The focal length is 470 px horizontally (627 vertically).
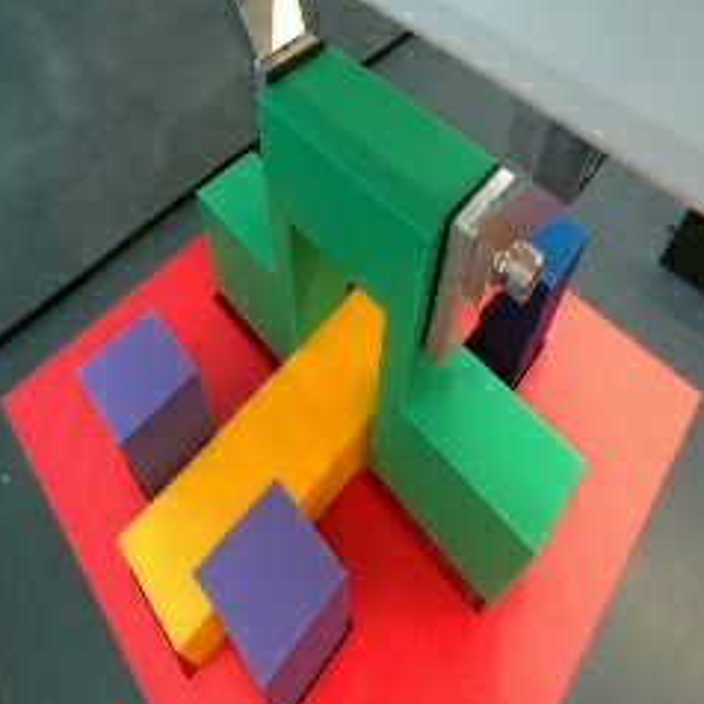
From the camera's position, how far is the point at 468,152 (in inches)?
4.95

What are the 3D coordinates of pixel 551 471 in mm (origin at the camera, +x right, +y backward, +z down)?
(63, -148, 28)

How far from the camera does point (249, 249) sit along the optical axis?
0.615 ft

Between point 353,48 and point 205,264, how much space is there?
25.1cm

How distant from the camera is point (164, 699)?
15.7 centimetres

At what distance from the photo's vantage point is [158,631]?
16.7 cm

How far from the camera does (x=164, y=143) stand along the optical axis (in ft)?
1.092

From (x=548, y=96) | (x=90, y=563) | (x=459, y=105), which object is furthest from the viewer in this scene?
(x=459, y=105)

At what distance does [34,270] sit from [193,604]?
23.9 cm

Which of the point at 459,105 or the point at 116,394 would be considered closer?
the point at 116,394

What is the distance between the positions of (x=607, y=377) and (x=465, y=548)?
0.346 feet

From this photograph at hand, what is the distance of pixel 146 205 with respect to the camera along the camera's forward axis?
1.079 ft

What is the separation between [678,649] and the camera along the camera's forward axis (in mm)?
219

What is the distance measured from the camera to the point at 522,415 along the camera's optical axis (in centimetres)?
15.7

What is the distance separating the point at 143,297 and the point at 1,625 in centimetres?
13.6

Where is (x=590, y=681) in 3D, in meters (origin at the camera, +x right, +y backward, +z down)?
(0.107, -0.212, 0.112)

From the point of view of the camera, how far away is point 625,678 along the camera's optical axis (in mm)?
213

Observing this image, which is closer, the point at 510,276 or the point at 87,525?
the point at 510,276

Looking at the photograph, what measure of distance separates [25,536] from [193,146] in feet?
0.739

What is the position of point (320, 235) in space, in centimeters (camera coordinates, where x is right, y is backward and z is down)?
(-1.0, -14.4, -2.7)

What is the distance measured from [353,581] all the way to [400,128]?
0.405 feet

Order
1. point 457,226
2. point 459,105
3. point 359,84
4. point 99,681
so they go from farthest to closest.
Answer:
point 459,105
point 99,681
point 359,84
point 457,226

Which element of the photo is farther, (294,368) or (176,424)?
(294,368)
